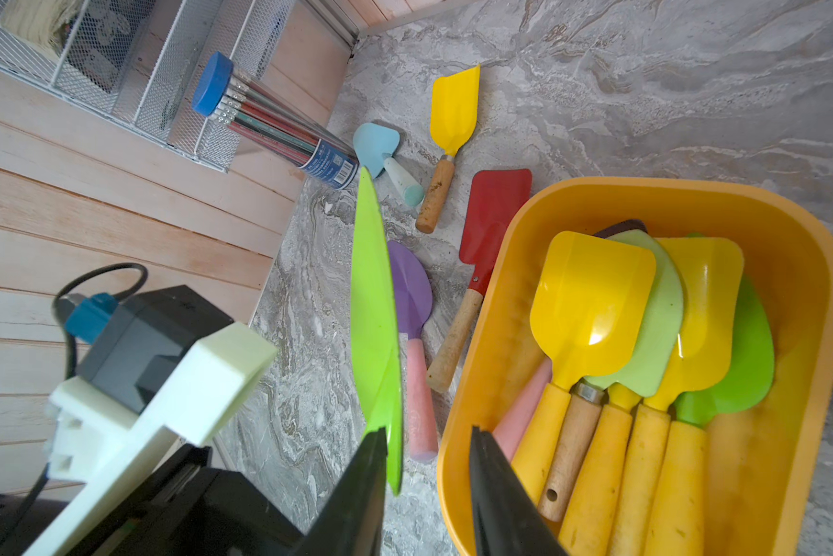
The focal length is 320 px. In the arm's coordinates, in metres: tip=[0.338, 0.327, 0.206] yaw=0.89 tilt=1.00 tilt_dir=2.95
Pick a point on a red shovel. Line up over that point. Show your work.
Red shovel: pixel (496, 216)
Where the gripper would land: (574, 422)
Error right in the picture ≈ -0.051 m
Error up in the picture ≈ 0.167 m
Picture right, in the arm's axes = (cos(yaw), sin(yaw)) = (cos(0.89), sin(0.89)) = (0.629, 0.777)
Picture up, in the arm's axes = (-sin(yaw), cos(yaw)) = (-0.777, 0.629)
Move = error right × picture right + error up × picture up = -0.051 × (0.629, 0.777) + 0.167 × (-0.777, 0.629) = (-0.162, 0.065) m
Target = tip + move = (0.338, 0.327) + (-0.162, 0.065) = (0.176, 0.392) m
Distance to move = √((-0.162)² + 0.065²) = 0.175 m
Lined up before moving (within 0.02 m)? 0.175 ≥ 0.02, so no
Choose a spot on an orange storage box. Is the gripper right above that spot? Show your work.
Orange storage box: pixel (685, 185)
Where the gripper would land: (574, 422)
Error right in the picture ≈ 0.086 m
Error up in the picture ≈ 0.117 m
Picture right, in the arm's axes = (cos(yaw), sin(yaw)) = (cos(0.89), sin(0.89)) = (0.629, 0.777)
Picture up, in the arm's axes = (-sin(yaw), cos(yaw)) = (-0.777, 0.629)
Move = error right × picture right + error up × picture up = 0.086 × (0.629, 0.777) + 0.117 × (-0.777, 0.629) = (-0.037, 0.140) m
Target = tip + move = (0.338, 0.327) + (-0.037, 0.140) = (0.301, 0.467) m
Distance to move = √((-0.037)² + 0.140²) = 0.145 m
Lined up (within 0.02 m)? 0.145 ≥ 0.02, so no
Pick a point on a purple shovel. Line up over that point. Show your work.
Purple shovel: pixel (413, 290)
Where the gripper would land: (574, 422)
Error right in the picture ≈ -0.161 m
Error up in the picture ≈ 0.119 m
Picture right, in the arm's axes = (cos(yaw), sin(yaw)) = (cos(0.89), sin(0.89)) = (0.629, 0.777)
Picture up, in the arm's axes = (-sin(yaw), cos(yaw)) = (-0.777, 0.629)
Move = error right × picture right + error up × picture up = -0.161 × (0.629, 0.777) + 0.119 × (-0.777, 0.629) = (-0.194, -0.050) m
Target = tip + move = (0.338, 0.327) + (-0.194, -0.050) = (0.144, 0.277) m
Distance to move = √((-0.194)² + (-0.050)²) = 0.200 m
Lined up before moving (within 0.02 m)? 0.200 ≥ 0.02, so no
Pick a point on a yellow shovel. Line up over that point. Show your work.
Yellow shovel: pixel (454, 105)
Where the gripper would land: (574, 422)
Error right in the picture ≈ -0.089 m
Error up in the picture ≈ 0.314 m
Picture right, in the arm's axes = (cos(yaw), sin(yaw)) = (cos(0.89), sin(0.89)) = (0.629, 0.777)
Picture up, in the arm's axes = (-sin(yaw), cos(yaw)) = (-0.777, 0.629)
Move = error right × picture right + error up × picture up = -0.089 × (0.629, 0.777) + 0.314 × (-0.777, 0.629) = (-0.300, 0.128) m
Target = tip + move = (0.338, 0.327) + (-0.300, 0.128) = (0.038, 0.455) m
Distance to move = √((-0.300)² + 0.128²) = 0.326 m
Lined up before moving (within 0.02 m)? 0.326 ≥ 0.02, so no
